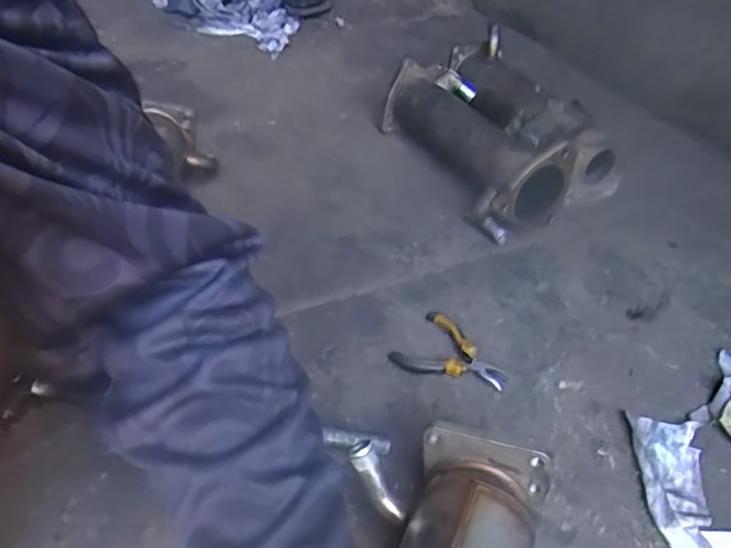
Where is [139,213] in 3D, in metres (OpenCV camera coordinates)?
(-0.087, -0.023, 0.229)

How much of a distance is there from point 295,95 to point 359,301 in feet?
1.572

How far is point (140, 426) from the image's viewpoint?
0.817 ft

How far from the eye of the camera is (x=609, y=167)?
0.773m

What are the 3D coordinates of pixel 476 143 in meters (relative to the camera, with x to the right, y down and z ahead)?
(0.144, -0.169, 0.769)

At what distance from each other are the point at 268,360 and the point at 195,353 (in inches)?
1.28

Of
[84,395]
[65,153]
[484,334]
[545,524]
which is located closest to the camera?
[65,153]

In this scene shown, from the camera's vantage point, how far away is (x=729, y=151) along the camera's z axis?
2.831ft

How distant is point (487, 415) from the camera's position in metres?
0.562

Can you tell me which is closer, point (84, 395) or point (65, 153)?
point (65, 153)

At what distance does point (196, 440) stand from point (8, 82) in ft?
0.477

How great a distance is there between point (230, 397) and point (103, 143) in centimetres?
11.0

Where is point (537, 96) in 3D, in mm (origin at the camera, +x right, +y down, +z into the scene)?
(245, -253, 846)

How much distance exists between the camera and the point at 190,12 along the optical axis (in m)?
1.175

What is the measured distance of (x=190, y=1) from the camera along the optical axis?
3.834ft

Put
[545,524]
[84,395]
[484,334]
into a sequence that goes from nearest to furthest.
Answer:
[545,524] → [84,395] → [484,334]

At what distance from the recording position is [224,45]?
3.632ft

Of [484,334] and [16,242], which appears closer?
[16,242]

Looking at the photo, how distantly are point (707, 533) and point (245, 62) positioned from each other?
38.16 inches

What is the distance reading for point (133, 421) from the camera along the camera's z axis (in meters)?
0.251

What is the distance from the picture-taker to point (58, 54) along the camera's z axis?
199 millimetres

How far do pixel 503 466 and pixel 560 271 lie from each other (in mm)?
336
